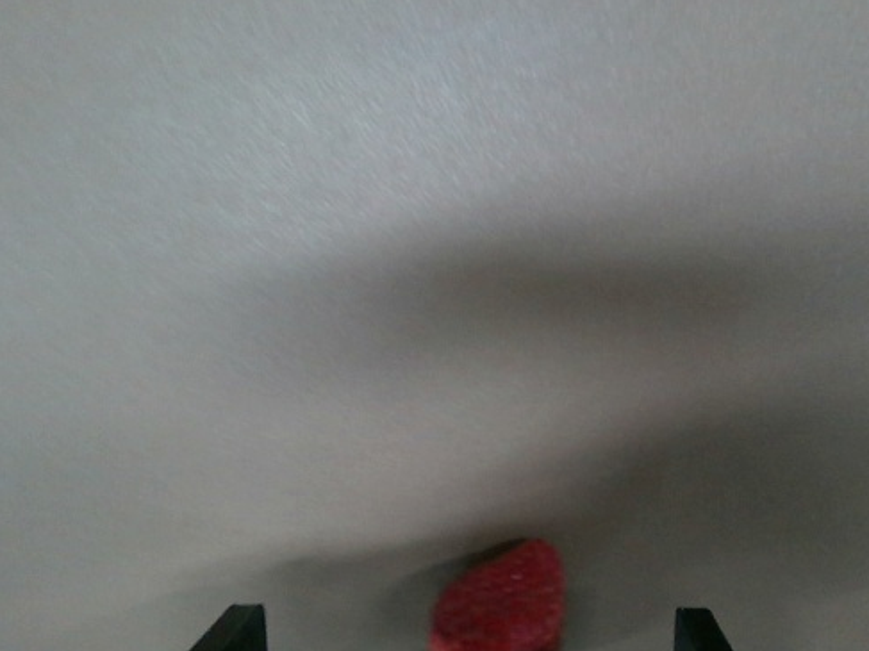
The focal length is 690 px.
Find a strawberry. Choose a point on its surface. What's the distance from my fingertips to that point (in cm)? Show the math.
Where the fingertips would meet: pixel (472, 622), depth ≈ 16.4 cm
Strawberry: pixel (496, 619), depth ≈ 15.0 cm
Forward = object depth - fingertip depth = 15.0 - 16.4 = -1.4 cm
Right of the fingertips ≈ 0.6 cm
Down from the fingertips ≈ -0.6 cm
Distance = sqrt(forward^2 + right^2 + down^2) = sqrt((-1.4)^2 + 0.6^2 + (-0.6)^2) = 1.6 cm
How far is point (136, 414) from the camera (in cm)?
15.9
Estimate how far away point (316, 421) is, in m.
0.159
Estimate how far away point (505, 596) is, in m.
0.154
